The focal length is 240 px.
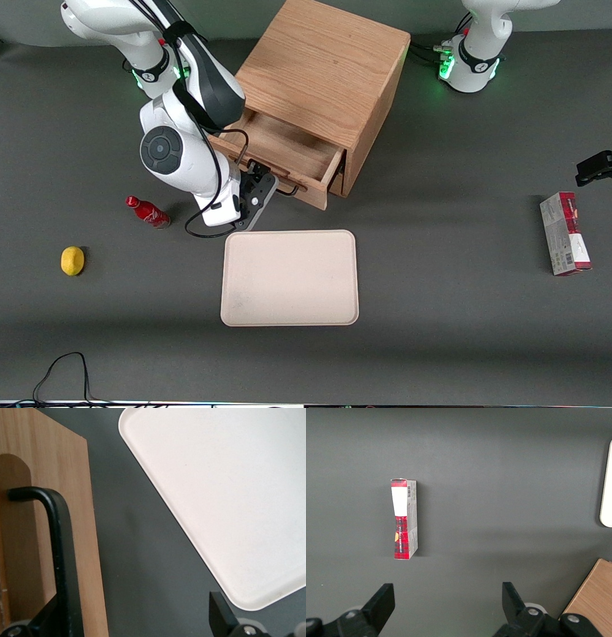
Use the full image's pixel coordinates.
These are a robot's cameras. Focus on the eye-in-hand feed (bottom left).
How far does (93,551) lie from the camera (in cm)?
24.9

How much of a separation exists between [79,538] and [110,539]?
19.7 centimetres

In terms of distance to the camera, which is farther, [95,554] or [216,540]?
[216,540]

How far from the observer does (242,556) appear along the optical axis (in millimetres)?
368

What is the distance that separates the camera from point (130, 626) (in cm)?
42.3

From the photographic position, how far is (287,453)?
1.127ft

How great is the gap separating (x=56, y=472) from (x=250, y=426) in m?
0.293

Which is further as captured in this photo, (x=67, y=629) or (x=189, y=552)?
(x=189, y=552)

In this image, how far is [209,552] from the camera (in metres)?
0.379

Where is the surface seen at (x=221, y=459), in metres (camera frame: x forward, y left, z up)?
(0.367, -0.107, 0.099)

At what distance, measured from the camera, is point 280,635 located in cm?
36.4

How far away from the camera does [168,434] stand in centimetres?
38.4

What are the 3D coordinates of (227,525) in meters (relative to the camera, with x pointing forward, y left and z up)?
(0.370, -0.116, -0.004)

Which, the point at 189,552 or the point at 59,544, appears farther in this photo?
the point at 189,552

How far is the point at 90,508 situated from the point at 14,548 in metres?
0.126

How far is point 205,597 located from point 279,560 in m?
0.127

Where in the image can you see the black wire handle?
(63,570)

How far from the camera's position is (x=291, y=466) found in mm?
343
